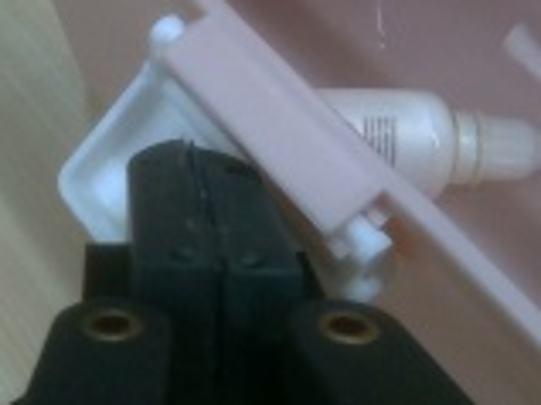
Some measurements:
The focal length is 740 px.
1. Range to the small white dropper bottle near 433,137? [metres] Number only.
0.209
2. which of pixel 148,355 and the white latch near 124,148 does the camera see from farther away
white latch near 124,148
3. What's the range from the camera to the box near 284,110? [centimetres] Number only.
7.4
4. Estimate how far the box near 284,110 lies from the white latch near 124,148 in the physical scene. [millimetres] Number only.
28
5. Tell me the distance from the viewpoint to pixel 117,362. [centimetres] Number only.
6.5
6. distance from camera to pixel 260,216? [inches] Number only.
3.3
